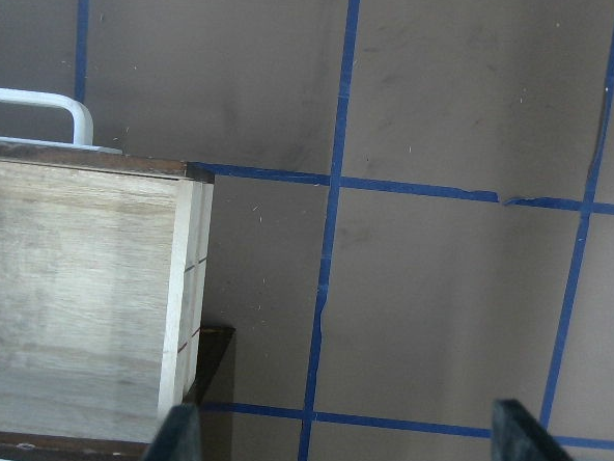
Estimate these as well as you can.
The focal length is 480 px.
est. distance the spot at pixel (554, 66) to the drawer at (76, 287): 440 mm.
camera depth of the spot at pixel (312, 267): 465 mm.
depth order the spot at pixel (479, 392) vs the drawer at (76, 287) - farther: The spot at pixel (479, 392).
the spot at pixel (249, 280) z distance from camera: 469 mm.
